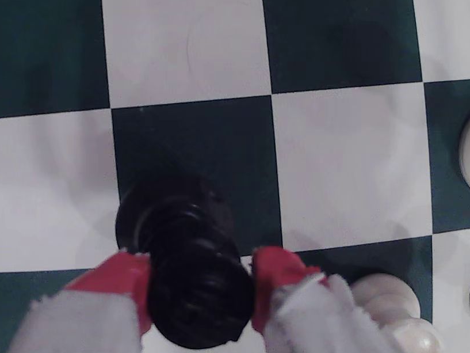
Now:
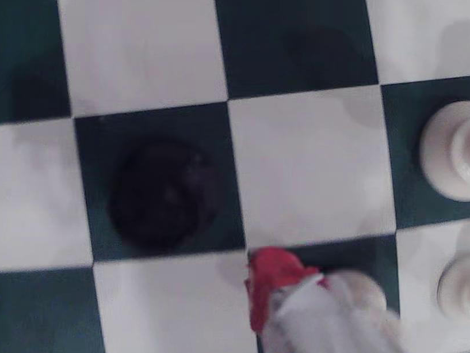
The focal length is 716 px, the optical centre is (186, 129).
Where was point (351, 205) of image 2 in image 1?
[390, 207]
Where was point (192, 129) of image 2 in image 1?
[231, 124]
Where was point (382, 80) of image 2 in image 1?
[425, 78]
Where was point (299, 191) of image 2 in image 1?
[340, 189]
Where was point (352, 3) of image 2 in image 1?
[398, 0]
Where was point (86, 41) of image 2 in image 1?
[126, 29]
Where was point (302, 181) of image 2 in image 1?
[343, 179]
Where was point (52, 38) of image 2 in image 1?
[91, 25]
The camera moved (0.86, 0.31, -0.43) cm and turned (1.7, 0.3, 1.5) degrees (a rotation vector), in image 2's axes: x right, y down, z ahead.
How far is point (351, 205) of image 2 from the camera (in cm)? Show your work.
Same point in image 1: (390, 207)
Lens distortion: too large to triangulate
Depth by eye: about 16.7 cm
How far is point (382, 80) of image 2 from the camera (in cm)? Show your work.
Same point in image 1: (425, 78)
Lens distortion: too large to triangulate
Depth by eye: about 16.7 cm
